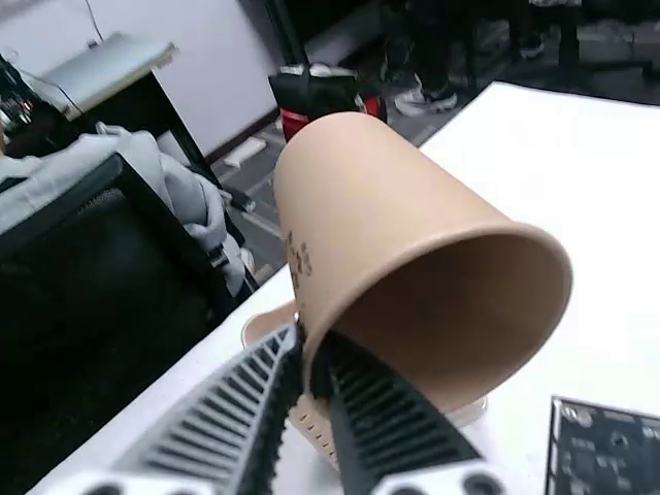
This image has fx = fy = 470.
A straight line from the dark chair at (94, 279) to the point at (344, 95) would be 97.6 centimeters long.
A straight line from the point at (477, 437) to the point at (578, 320) would be 13.1 centimeters long.
A straight line from the point at (513, 265) to the point at (144, 275) would be 65.9 centimeters long.
A straight line from the point at (431, 35) to the point at (219, 67) would be 94.6 centimeters long.
